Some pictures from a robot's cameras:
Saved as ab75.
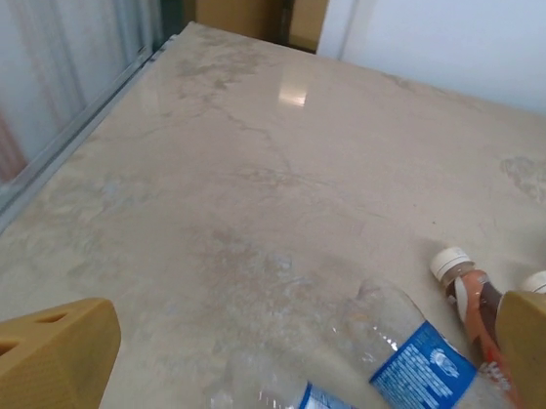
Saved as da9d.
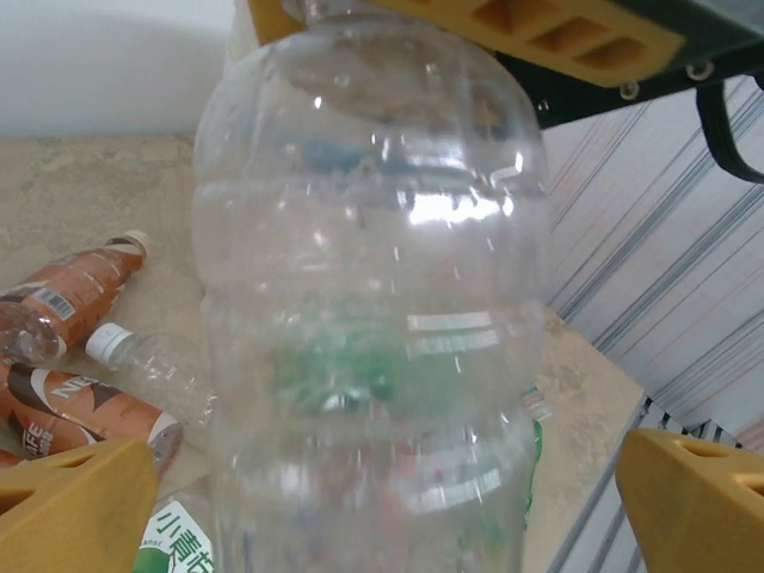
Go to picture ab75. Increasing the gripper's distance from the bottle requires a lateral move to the left.
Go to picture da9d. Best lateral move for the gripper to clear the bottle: right.
